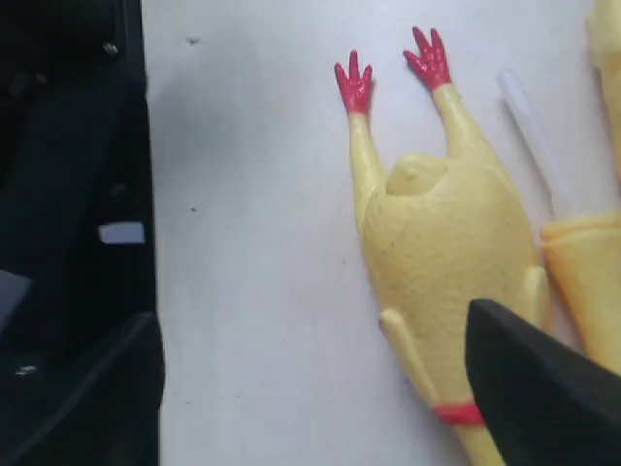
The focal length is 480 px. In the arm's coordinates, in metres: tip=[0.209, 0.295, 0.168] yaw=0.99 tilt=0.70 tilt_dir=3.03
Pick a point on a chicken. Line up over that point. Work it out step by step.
Chicken: pixel (444, 232)
Spot straight below the gripper: (394, 343)
Offset right in the image ≈ 0.026 m
Offset up in the image ≈ 0.049 m
Image right, in the arm's axes = (cos(yaw), sin(yaw)) = (cos(0.99), sin(0.99)) = (0.549, 0.836)
Image up, in the arm's axes = (-sin(yaw), cos(yaw)) = (-0.836, 0.549)
Move = offset right × image right + offset up × image up = 0.026 × (0.549, 0.836) + 0.049 × (-0.836, 0.549) = (-0.027, 0.049) m
Goal = tip + move = (0.209, 0.295) + (-0.027, 0.049) = (0.182, 0.344) m
Length of the move = √((-0.027)² + 0.049²) = 0.056 m
Lined up before the move (within 0.02 m)? 0.056 ≥ 0.02, so no
